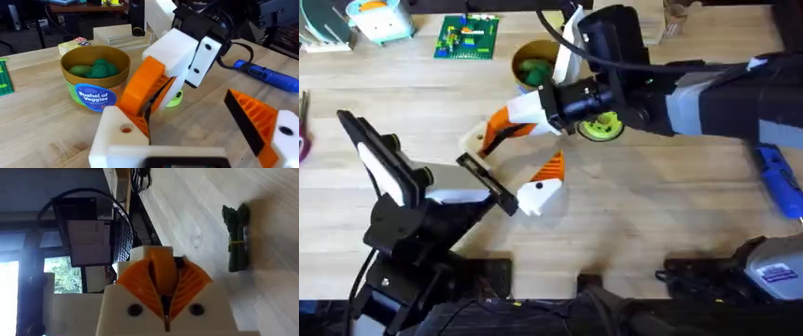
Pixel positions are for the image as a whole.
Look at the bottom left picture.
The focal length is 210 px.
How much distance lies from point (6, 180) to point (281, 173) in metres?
2.930

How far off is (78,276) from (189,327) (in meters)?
3.338

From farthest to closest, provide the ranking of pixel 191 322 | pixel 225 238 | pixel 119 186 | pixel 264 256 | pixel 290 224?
1. pixel 119 186
2. pixel 225 238
3. pixel 264 256
4. pixel 290 224
5. pixel 191 322

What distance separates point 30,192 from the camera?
2554mm

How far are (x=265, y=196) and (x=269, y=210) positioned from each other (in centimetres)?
2.1

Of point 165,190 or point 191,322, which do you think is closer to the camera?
point 191,322

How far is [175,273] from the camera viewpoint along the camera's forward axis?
176 millimetres

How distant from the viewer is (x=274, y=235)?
0.260 metres

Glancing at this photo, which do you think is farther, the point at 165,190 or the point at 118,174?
the point at 118,174

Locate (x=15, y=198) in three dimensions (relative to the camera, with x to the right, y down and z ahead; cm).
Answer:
(-155.9, -62.7, 253.1)

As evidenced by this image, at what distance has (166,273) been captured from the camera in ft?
0.576

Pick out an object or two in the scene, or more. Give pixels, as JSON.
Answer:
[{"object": "bright window", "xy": [1, 298]}]

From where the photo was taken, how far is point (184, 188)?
48.6cm

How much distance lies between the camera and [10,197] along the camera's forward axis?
2.514m

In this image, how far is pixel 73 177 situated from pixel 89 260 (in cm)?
186.7

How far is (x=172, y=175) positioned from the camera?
1.804ft

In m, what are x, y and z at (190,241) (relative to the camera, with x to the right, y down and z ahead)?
(0.095, -0.023, 0.473)

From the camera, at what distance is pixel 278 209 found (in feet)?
0.830
